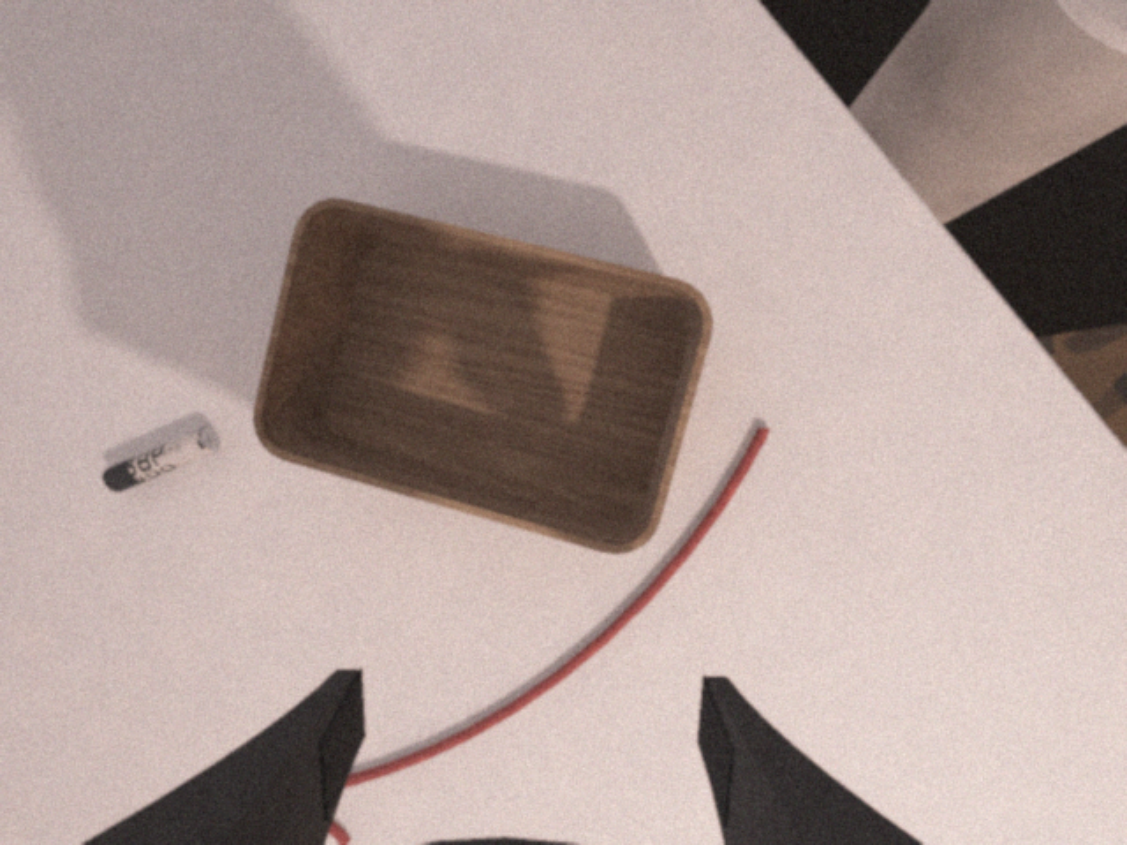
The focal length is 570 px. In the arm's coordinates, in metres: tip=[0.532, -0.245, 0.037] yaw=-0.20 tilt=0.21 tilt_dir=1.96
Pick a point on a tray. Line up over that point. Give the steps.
Tray: at (481, 374)
Going straight down, the gripper lands at: (567, 588)
Error right in the picture ≈ -0.033 m
Error up in the picture ≈ 0.079 m
Picture right, in the arm's axes = (cos(yaw), sin(yaw)) = (cos(-0.20), sin(-0.20)) = (0.980, -0.199)
Picture up, in the arm's axes = (-sin(yaw), cos(yaw)) = (0.199, 0.980)
Move = error right × picture right + error up × picture up = -0.033 × (0.980, -0.199) + 0.079 × (0.199, 0.980) = (-0.017, 0.084) m
New position = tip + move = (0.532, -0.245) + (-0.017, 0.084) = (0.515, -0.161) m
Distance to move = √((-0.017)² + 0.084²) = 0.086 m
Lined up to begin with (within 0.02 m)? 0.086 ≥ 0.02, so no
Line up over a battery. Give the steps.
Battery: at (161, 460)
Going straight down, the gripper lands at: (567, 588)
Error right in the picture ≈ -0.155 m
Error up in the picture ≈ 0.044 m
Picture right, in the arm's axes = (cos(yaw), sin(yaw)) = (cos(-0.20), sin(-0.20)) = (0.980, -0.199)
Picture up, in the arm's axes = (-sin(yaw), cos(yaw)) = (0.199, 0.980)
Move = error right × picture right + error up × picture up = -0.155 × (0.980, -0.199) + 0.044 × (0.199, 0.980) = (-0.143, 0.074) m
New position = tip + move = (0.532, -0.245) + (-0.143, 0.074) = (0.389, -0.171) m
Distance to move = √((-0.143)² + 0.074²) = 0.161 m
Lined up to begin with (within 0.02 m)? 0.161 ≥ 0.02, so no
